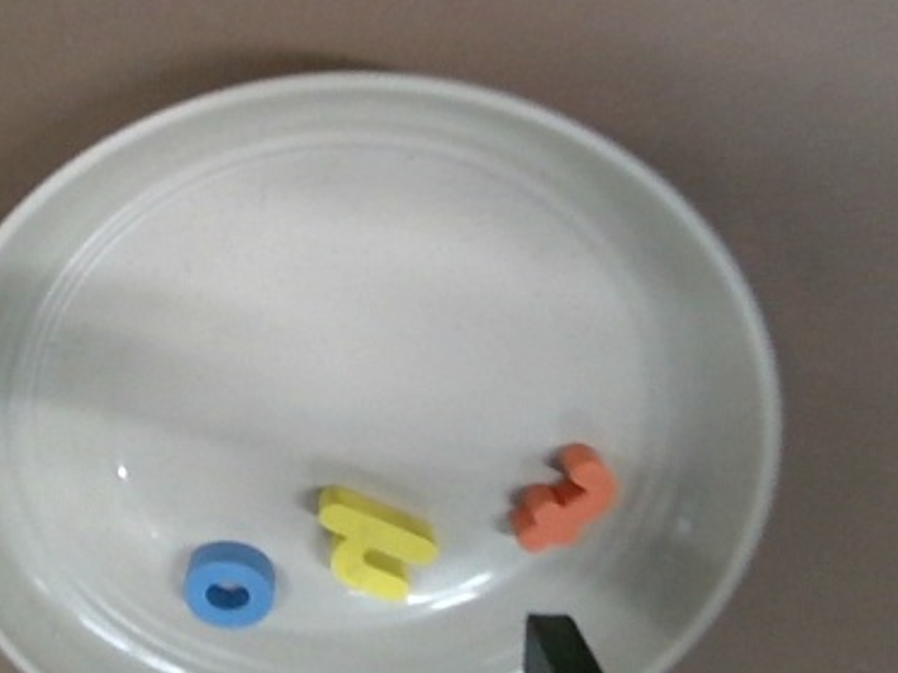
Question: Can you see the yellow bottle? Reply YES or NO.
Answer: NO

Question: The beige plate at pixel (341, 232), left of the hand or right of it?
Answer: right

